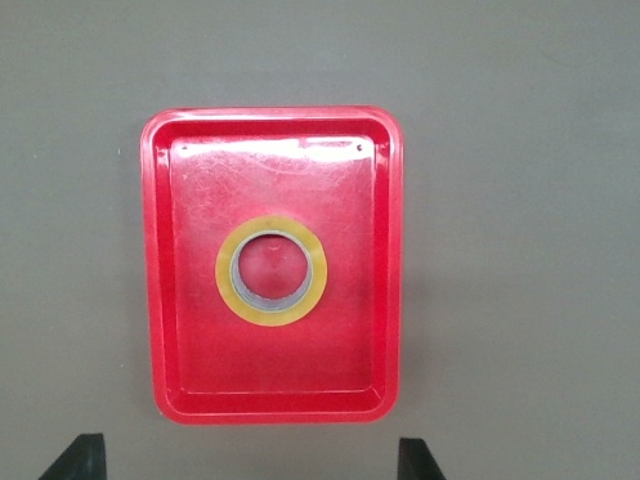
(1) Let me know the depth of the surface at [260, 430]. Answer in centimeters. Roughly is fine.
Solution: 56 cm
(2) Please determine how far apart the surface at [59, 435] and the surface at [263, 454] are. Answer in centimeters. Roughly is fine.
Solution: 24 cm
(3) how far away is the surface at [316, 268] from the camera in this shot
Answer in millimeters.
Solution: 502 mm
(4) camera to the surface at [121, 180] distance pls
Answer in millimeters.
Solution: 527 mm
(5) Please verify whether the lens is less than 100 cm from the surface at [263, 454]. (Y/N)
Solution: Y
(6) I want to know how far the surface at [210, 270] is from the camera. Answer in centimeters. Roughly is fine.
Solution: 54 cm
